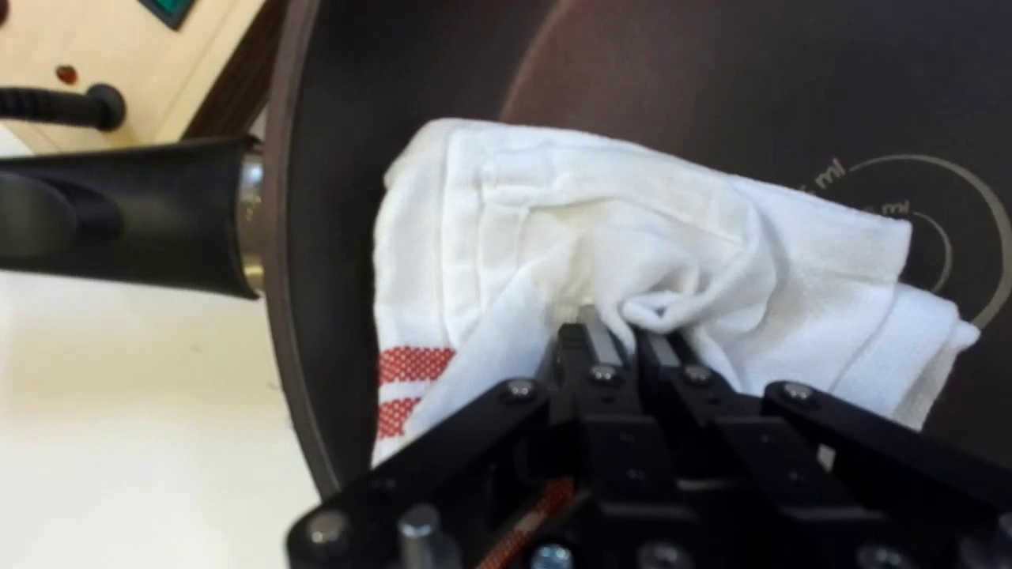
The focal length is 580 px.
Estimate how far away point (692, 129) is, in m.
0.168
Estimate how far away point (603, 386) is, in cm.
11.5
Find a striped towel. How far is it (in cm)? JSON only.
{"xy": [664, 238], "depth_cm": 14.9}
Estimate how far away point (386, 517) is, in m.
0.084
